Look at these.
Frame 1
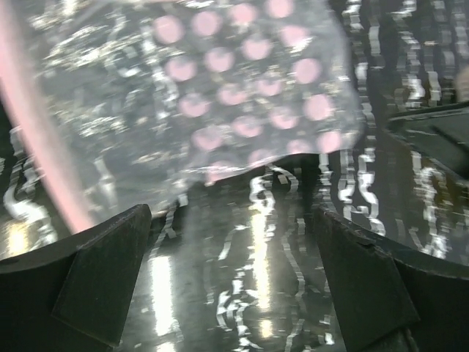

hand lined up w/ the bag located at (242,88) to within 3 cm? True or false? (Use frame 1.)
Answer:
False
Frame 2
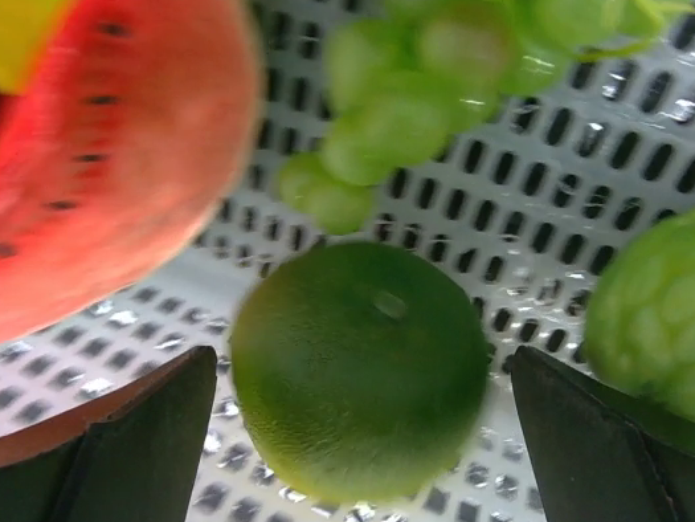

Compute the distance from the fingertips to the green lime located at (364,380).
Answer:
2.7 cm
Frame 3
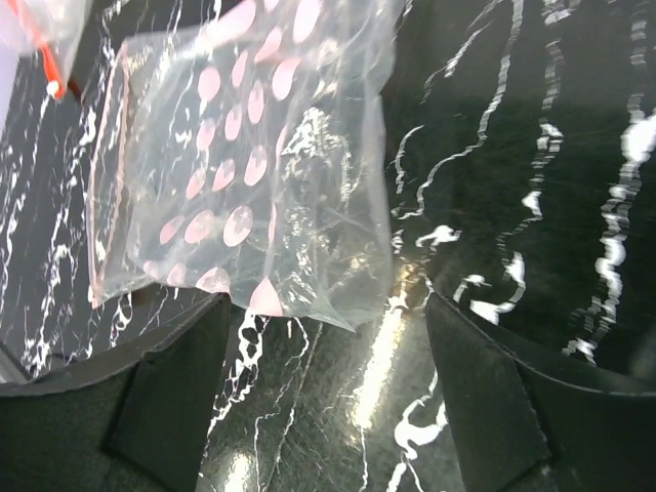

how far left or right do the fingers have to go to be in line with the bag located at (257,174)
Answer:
Left 5.2 cm
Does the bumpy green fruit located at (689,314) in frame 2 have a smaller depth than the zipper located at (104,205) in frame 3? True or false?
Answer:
True
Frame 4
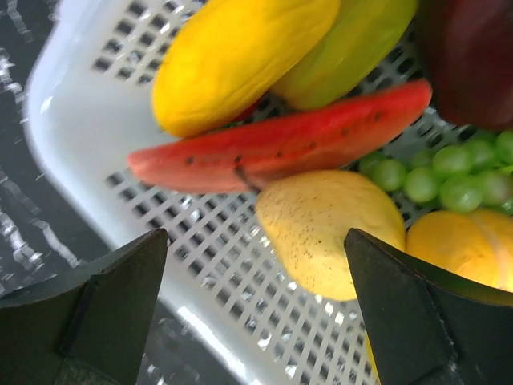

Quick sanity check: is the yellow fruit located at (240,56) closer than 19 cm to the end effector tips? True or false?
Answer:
True
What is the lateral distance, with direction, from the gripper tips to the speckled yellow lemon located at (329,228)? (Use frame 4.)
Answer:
Right 3.6 cm
